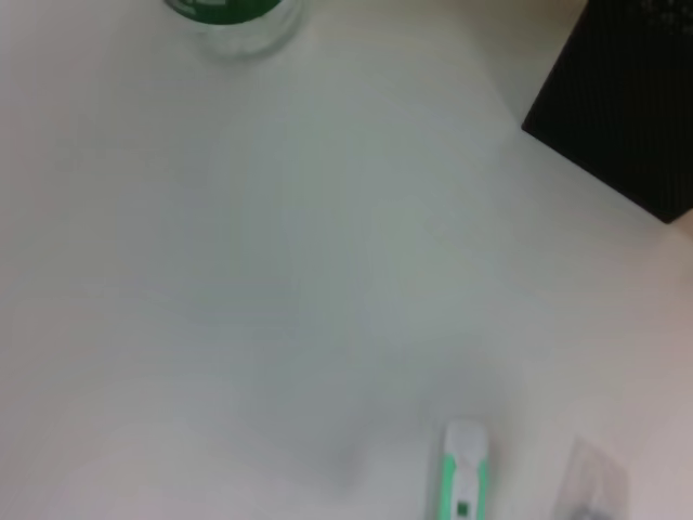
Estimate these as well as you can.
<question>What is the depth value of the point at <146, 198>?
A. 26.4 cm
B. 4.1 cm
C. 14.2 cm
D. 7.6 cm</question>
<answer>A</answer>
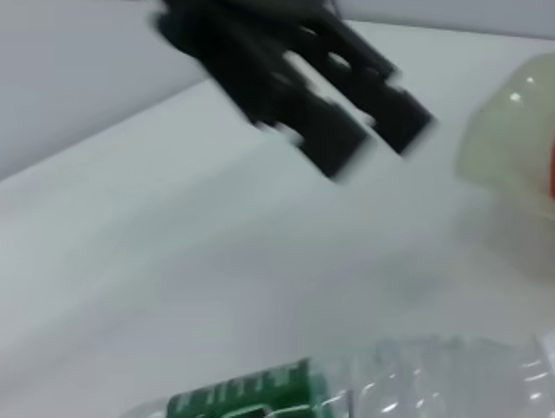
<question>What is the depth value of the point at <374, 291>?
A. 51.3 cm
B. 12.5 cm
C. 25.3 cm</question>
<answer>A</answer>
